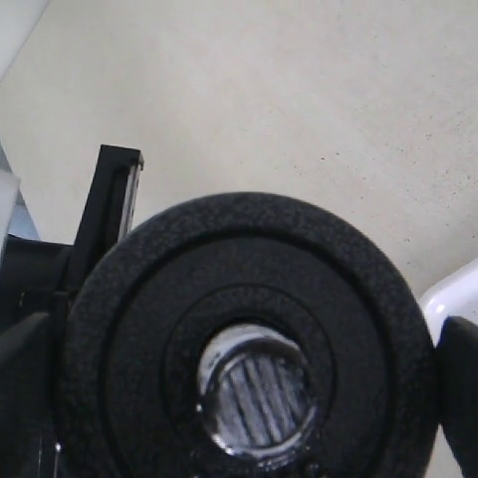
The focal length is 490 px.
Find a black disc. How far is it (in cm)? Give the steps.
Pixel: (249, 261)
Opposite edges: (65, 336), (427, 334)
Apparent size = sqrt((427 - 65)^2 + (336 - 334)^2) = 362 px
Physical size: about 7.7 cm
Depth = focal length * physical size / apparent size = 490 * 7.7 / 362 = 10.4 cm
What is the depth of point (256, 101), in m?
0.464
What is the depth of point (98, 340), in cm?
10.2
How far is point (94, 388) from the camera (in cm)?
10.0
